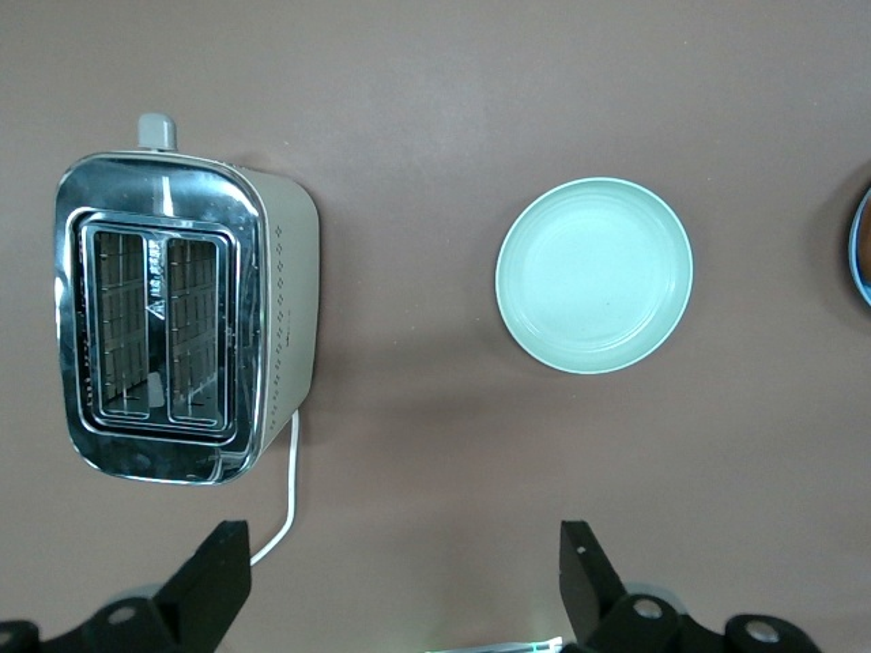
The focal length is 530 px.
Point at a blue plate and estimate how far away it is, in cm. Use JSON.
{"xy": [594, 268], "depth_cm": 54.6}
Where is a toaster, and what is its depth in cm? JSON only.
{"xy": [185, 255], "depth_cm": 38.5}
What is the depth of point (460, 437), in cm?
59.3
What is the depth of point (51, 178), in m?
0.535
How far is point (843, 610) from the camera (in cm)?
63.8
